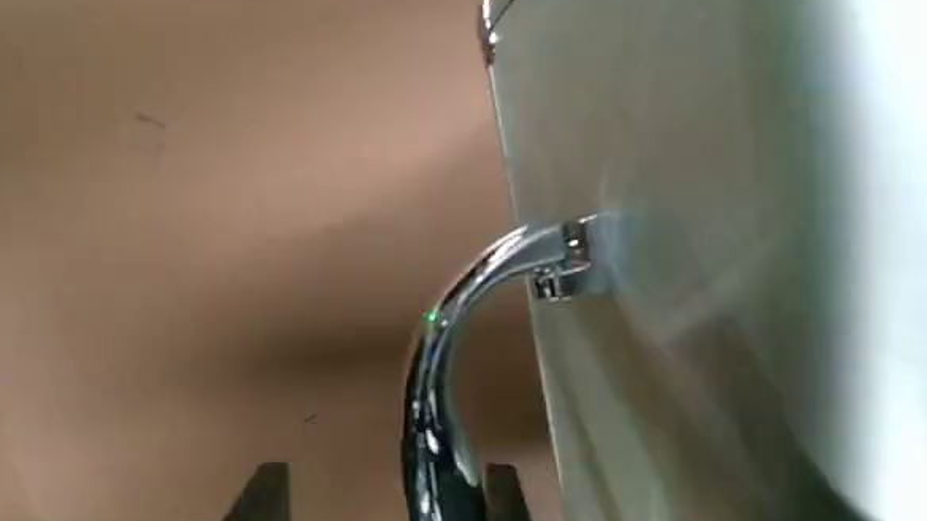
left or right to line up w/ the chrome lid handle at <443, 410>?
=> right
